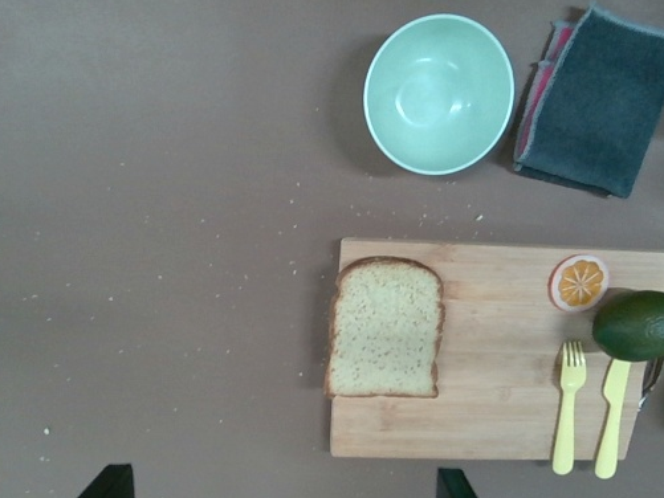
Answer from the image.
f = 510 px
Suppose a robot must pull the cutting board @ (496,407), not push it, so it lines up with the image centre. Which side of the cutting board @ (496,407) should the gripper hold, right or left?

Left.

Would a leftward sideways sweep of the gripper, in the camera's view, be the direction that could clip the green avocado?

No.

